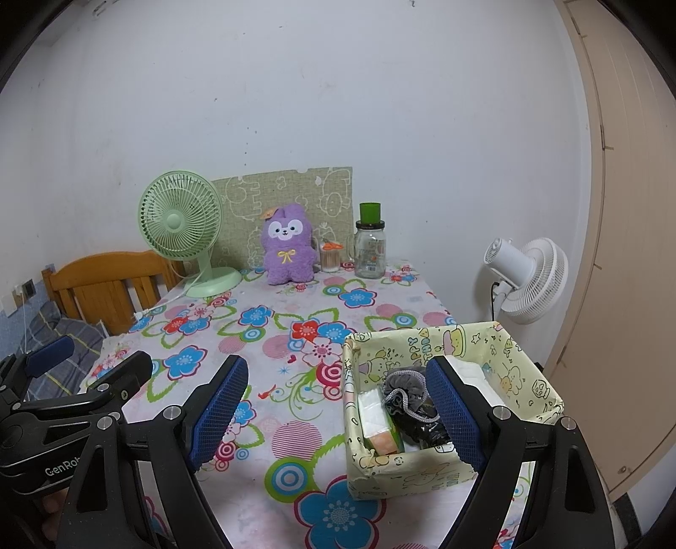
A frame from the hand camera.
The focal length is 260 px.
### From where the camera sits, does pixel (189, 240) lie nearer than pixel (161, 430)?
no

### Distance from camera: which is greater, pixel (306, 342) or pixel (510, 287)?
pixel (510, 287)

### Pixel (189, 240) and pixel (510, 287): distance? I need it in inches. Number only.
34.6

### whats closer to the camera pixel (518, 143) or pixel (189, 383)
pixel (189, 383)

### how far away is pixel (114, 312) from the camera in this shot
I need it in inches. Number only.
30.1

